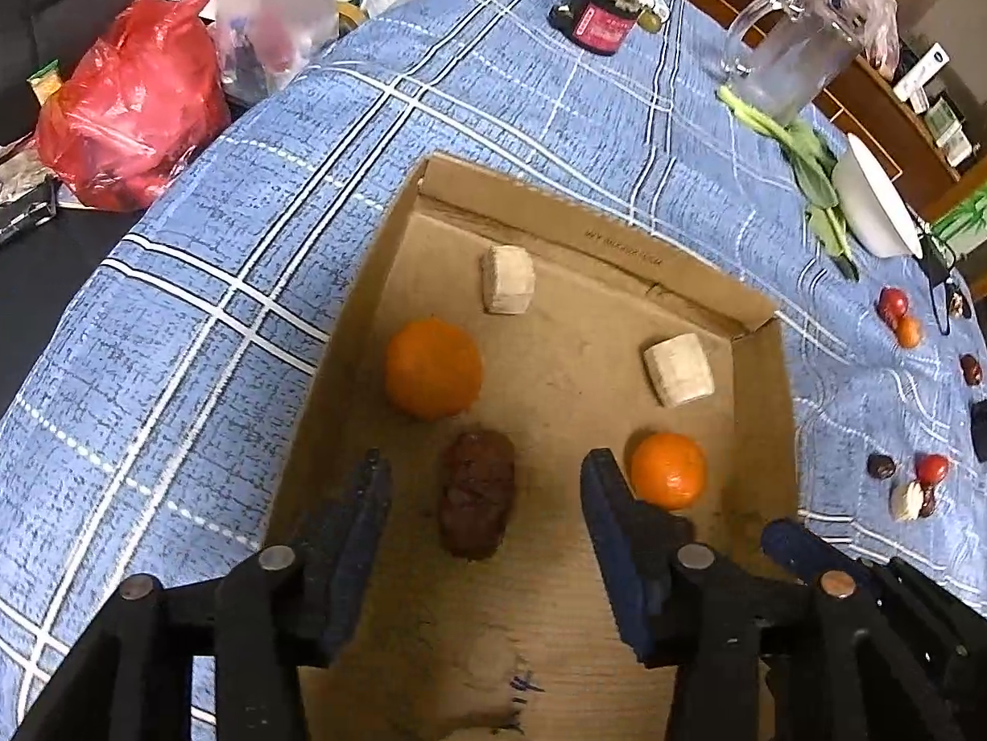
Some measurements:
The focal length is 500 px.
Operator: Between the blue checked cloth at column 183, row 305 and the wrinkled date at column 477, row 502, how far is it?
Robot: 13.1 centimeters
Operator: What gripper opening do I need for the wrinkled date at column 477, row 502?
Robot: 2.6 centimeters
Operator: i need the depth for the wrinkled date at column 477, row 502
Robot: 15.3 centimeters
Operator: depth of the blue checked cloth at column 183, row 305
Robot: 16.4 centimeters
